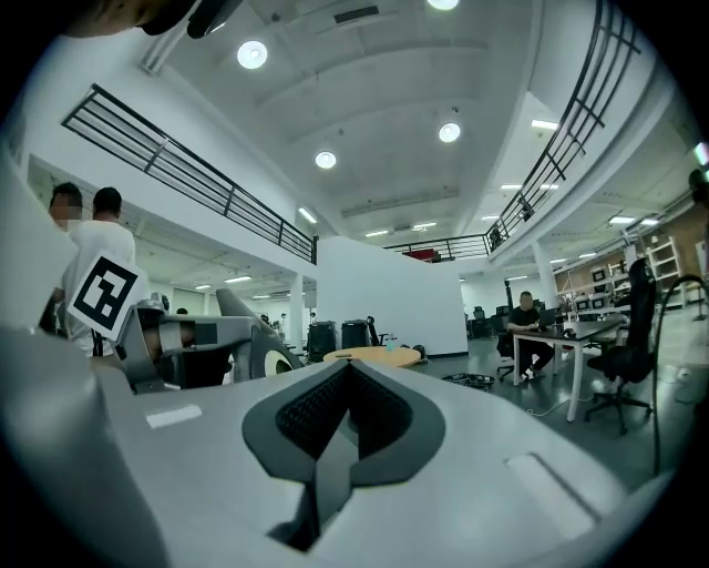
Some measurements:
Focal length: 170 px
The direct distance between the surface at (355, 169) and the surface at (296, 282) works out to 3.41 m.
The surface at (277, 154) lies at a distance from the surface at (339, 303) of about 4.14 m.
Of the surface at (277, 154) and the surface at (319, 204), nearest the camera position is the surface at (277, 154).
